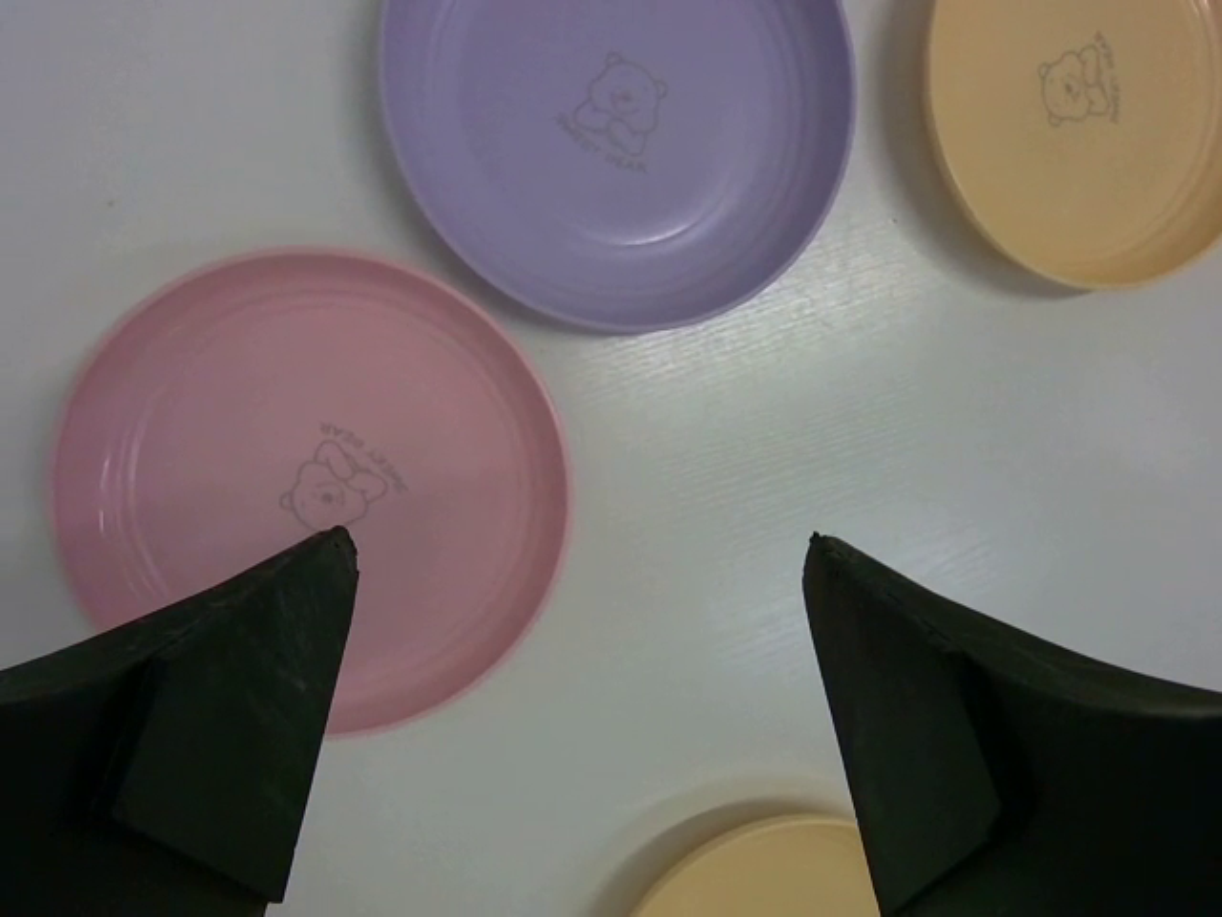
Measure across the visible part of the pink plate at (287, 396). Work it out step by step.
Actual span ≈ 19.7 cm
Edges: (85, 369), (550, 582)
Span in pixels = √((550 - 85)² + (582 - 369)²) = 511 px
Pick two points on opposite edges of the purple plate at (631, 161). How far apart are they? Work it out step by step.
Actual span ≈ 18.9 cm
Edges: (401, 166), (844, 166)
Span in pixels = 844 - 401 = 443 px
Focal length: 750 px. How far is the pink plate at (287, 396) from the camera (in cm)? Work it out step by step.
Distance = focal length · actual span / span in pixels = 750 · 19.7 / 511 = 28.9 cm
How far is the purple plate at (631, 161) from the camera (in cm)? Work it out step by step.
Distance = focal length · actual span / span in pixels = 750 · 18.9 / 443 = 32.0 cm
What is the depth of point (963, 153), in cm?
35.9
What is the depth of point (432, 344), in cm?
31.6
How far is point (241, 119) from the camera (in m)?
0.298
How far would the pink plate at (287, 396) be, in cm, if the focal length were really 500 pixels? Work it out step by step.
Distance = focal length · actual span / span in pixels = 500 · 19.7 / 511 = 19.3 cm
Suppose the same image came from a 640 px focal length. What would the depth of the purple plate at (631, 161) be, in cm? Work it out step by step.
Distance = focal length · actual span / span in pixels = 640 · 18.9 / 443 = 27.3 cm
